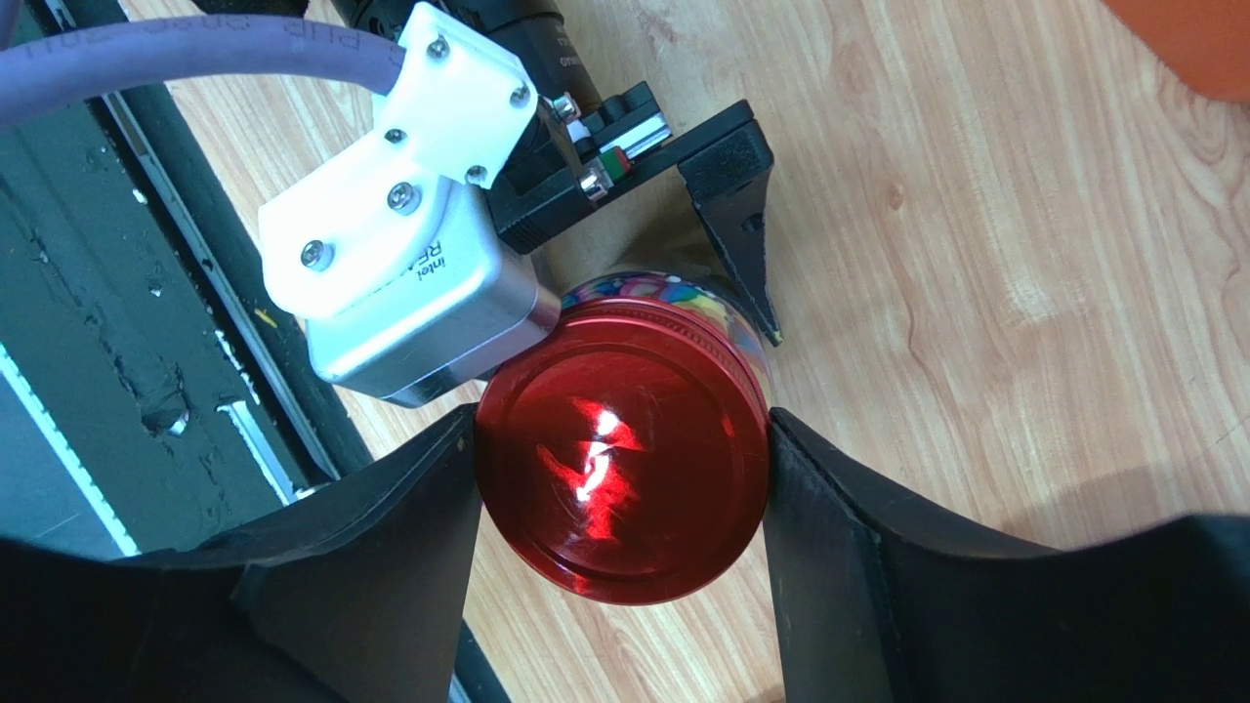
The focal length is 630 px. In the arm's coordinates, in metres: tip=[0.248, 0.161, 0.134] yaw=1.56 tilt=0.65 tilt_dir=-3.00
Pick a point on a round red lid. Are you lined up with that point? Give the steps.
Round red lid: at (624, 476)
Spot straight below the gripper: (614, 421)
Offset right in the image ≈ 0.005 m
Offset up in the image ≈ -0.005 m
Image right, in the arm's axes = (cos(yaw), sin(yaw)) = (cos(1.56), sin(1.56)) = (0.011, 1.000)
Image up, in the arm's axes = (-sin(yaw), cos(yaw)) = (-1.000, 0.011)
Move = offset right × image right + offset up × image up = 0.005 × (0.011, 1.000) + (-0.005) × (-1.000, 0.011) = (0.005, 0.005) m
New position = tip + move = (0.248, 0.161) + (0.005, 0.005) = (0.253, 0.166) m
Distance to move = √(0.005² + 0.005²) = 0.007 m
Lined up (within 0.02 m)? 0.007 < 0.02, so yes
